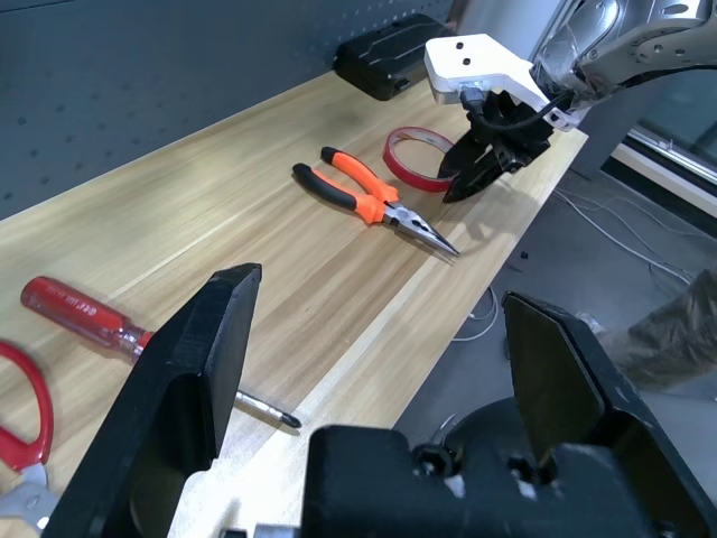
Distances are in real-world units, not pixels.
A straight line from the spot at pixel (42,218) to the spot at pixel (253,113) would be 8.5 inches long.
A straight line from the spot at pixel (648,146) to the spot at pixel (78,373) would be 74.3 inches long.
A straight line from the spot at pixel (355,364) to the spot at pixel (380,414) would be 1.4 inches long.
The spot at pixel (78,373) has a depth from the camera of 10.2 inches.
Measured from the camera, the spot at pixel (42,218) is 12.4 inches away.
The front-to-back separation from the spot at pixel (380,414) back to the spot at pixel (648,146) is 52.0 inches.
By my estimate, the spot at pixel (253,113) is 17.5 inches from the camera.
